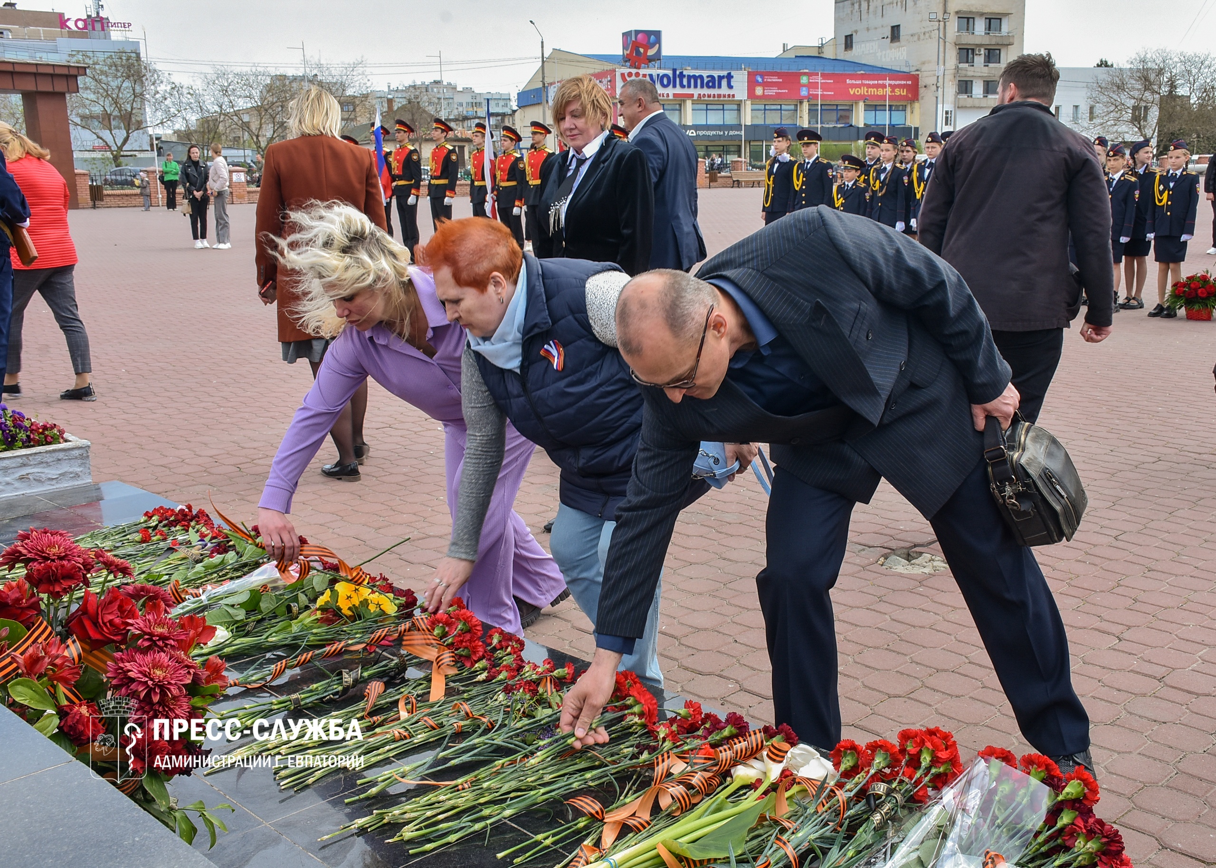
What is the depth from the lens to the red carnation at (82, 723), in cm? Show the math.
Opposite edges: (69, 703), (81, 745)
True span across the view: about 7.8 cm
Span in the image = sqrt((81 - 69)^2 + (745 - 703)^2) = 44 px
Focal length: about 1070 px
Depth = focal length * true span / span in the image = 1070 * 7.8 / 44 = 189.7 cm
